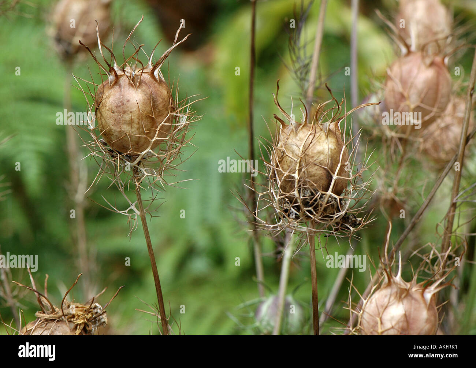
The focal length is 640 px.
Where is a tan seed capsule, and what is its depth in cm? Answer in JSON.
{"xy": [134, 110], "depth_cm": 17.5}
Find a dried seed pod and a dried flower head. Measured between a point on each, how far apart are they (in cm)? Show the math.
Dried seed pod: pixel (66, 315), depth ≈ 18.6 cm
Dried flower head: pixel (136, 122), depth ≈ 17.5 cm
Offset across the image ≈ 5.9 cm
Depth offset = 18.6 - 17.5 = 1.1 cm
Straight-line distance = √(offset across the image² + depth offset²) = √(5.9² + 1.1²) = 6.0 cm
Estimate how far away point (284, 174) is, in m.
0.175
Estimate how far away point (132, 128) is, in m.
0.176
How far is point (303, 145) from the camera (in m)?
0.173
